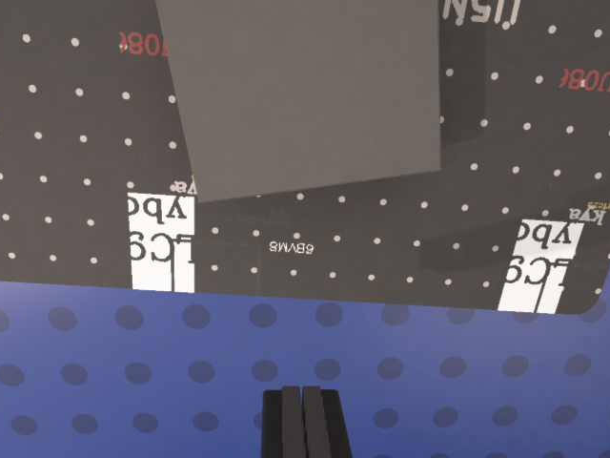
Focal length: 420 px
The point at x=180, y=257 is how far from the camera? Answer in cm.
About 22cm.
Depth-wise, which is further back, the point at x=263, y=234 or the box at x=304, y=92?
The point at x=263, y=234.
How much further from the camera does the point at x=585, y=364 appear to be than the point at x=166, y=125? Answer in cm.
About 6cm.
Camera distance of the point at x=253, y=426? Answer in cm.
About 27cm.
